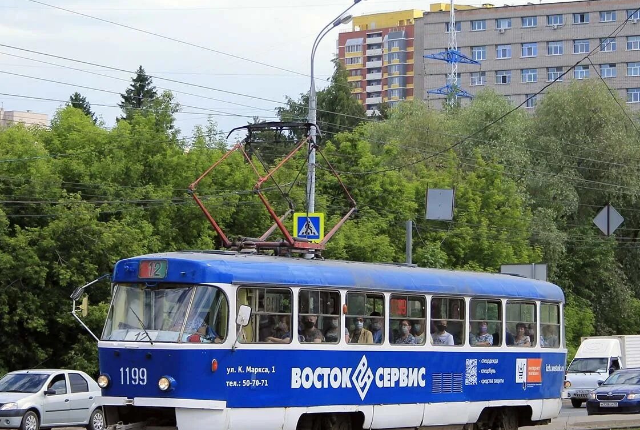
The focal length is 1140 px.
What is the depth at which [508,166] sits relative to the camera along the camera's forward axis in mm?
54239

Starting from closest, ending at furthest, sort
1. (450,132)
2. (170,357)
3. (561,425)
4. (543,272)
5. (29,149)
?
1. (170,357)
2. (561,425)
3. (543,272)
4. (29,149)
5. (450,132)

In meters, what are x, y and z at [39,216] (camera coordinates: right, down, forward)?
(-9.03, 0.06, 36.75)

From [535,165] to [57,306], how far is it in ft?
92.9

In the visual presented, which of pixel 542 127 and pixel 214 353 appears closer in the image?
pixel 214 353

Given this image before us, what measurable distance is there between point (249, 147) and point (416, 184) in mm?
29434

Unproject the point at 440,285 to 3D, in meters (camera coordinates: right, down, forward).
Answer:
(1.96, 1.14, 18.56)

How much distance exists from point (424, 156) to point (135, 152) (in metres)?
17.9

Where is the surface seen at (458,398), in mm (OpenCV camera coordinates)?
(2279, 3020, 18760)

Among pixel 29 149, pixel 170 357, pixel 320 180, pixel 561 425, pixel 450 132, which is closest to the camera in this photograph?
pixel 170 357

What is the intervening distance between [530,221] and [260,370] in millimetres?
38240

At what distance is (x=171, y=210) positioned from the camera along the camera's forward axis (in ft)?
133

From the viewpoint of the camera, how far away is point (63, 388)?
2447cm

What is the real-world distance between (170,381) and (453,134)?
4379 centimetres

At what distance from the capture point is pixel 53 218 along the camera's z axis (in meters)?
36.6

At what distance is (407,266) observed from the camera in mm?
18854

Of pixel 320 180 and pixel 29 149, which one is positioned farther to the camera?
pixel 320 180

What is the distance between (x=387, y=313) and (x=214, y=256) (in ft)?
10.8

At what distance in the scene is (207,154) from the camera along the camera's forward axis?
142ft

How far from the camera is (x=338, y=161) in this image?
4921 cm

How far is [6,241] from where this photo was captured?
34805mm

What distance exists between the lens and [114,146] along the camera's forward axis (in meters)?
41.1
